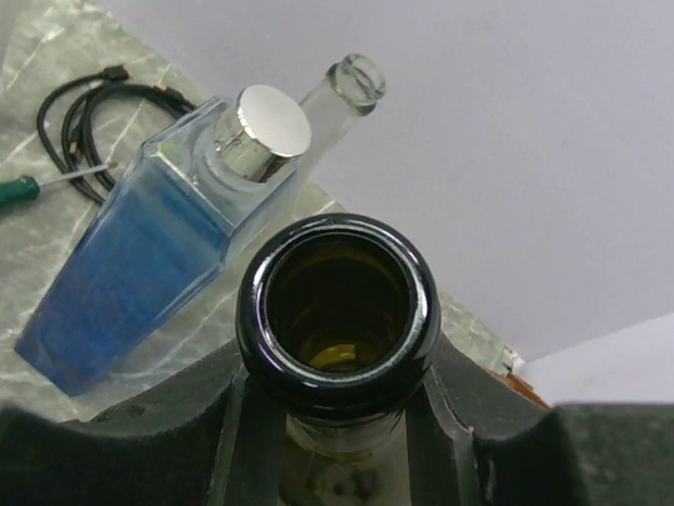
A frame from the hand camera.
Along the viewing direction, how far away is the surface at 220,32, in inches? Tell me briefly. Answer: The distance from the camera to the surface at 220,32 is 22.8 in.
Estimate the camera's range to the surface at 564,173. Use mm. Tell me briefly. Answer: From where the picture was taken, the surface at 564,173 is about 566 mm away.
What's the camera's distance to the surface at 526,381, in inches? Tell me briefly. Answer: In this image, the depth of the surface at 526,381 is roughly 30.2 in.
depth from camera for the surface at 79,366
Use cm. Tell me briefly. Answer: Looking through the camera, the surface at 79,366 is about 37.3 cm away.
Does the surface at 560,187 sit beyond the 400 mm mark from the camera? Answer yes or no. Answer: yes
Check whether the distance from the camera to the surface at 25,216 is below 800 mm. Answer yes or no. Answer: yes
